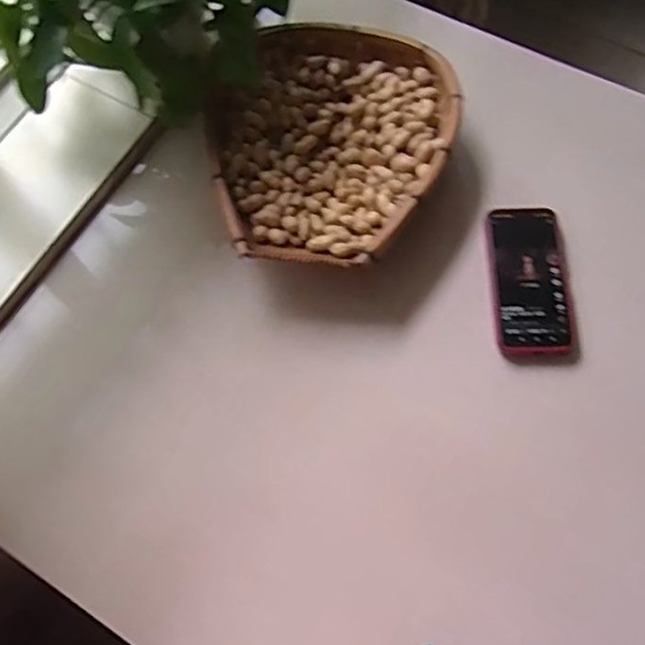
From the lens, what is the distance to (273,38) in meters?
0.718

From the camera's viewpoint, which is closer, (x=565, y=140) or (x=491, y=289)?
(x=491, y=289)

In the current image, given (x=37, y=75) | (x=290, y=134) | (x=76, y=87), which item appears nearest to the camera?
(x=37, y=75)

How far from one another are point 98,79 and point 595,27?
151.2 centimetres

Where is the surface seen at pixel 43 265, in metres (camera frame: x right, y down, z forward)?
(-0.315, -0.064, 0.691)

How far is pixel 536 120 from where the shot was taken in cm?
93.1

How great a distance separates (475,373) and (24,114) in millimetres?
626

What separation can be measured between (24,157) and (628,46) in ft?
5.724

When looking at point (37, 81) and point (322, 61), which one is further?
point (322, 61)

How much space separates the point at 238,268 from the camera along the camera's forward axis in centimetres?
69.7

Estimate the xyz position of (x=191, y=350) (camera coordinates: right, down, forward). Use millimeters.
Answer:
(-151, 32, 710)

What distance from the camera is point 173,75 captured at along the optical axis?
2.302 ft

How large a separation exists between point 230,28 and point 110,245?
1.712ft

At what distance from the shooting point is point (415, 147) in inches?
26.80

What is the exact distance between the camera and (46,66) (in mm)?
596

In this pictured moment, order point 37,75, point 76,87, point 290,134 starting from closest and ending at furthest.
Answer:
1. point 37,75
2. point 290,134
3. point 76,87

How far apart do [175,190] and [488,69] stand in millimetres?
501

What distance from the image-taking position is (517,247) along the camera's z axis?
0.658 metres

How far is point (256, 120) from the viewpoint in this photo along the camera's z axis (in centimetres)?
70.0

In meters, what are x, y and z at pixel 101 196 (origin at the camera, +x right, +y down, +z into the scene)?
(-0.261, -0.149, 0.723)

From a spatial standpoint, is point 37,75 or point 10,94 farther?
point 10,94

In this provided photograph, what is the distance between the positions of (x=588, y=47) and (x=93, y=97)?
61.75 inches

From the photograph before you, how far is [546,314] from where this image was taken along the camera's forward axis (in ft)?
2.072
